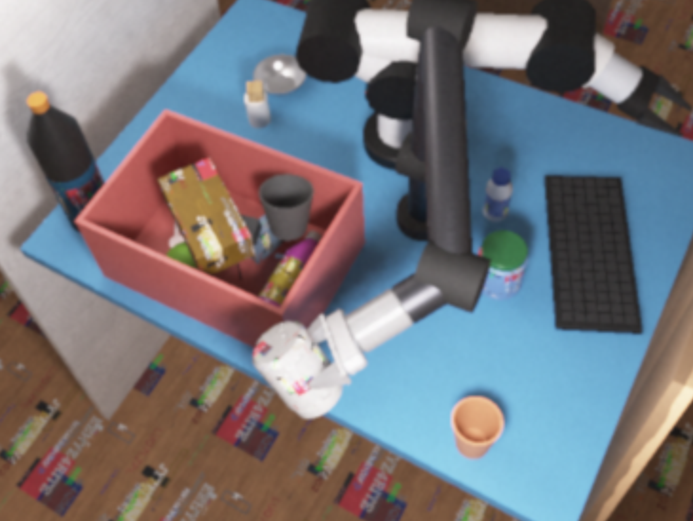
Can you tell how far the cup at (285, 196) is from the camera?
about 1.42 metres
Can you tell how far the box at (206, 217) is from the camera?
about 1.32 metres
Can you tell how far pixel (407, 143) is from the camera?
about 1.34 metres
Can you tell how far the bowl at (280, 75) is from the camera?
about 1.71 metres
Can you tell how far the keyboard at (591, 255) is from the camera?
about 1.45 metres
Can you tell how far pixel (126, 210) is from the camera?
about 1.44 metres
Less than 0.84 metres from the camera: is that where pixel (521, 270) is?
no
